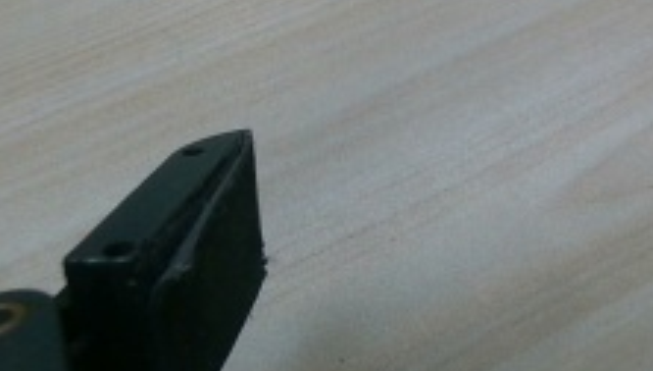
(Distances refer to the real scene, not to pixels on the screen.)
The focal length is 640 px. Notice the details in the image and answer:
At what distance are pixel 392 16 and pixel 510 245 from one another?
0.07m

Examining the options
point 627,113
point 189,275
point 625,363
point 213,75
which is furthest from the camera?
point 213,75

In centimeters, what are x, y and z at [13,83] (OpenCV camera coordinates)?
(-7.4, -2.5, 16.5)

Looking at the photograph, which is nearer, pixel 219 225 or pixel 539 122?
pixel 219 225

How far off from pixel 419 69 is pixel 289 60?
0.03m

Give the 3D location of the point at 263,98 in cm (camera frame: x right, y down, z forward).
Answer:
(-1.4, -2.1, 15.4)

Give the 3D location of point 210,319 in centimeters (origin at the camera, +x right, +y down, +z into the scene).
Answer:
(-1.4, 1.6, 8.3)

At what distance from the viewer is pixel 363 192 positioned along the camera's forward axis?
0.461ft

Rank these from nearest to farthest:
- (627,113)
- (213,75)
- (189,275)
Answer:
(189,275)
(627,113)
(213,75)

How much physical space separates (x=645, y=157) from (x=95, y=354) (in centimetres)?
11.5

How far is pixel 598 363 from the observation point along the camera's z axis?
0.387 ft

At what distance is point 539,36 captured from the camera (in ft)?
0.50

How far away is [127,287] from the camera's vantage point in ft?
0.23

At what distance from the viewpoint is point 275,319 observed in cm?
13.2

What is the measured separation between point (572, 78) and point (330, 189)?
0.208 ft

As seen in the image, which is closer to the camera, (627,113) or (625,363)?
(625,363)

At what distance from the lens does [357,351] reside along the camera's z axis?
126 millimetres

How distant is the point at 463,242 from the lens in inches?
5.20

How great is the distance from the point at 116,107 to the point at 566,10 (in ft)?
0.37

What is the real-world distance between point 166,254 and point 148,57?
101mm

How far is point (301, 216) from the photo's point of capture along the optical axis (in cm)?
14.0

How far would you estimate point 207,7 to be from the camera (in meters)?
0.17
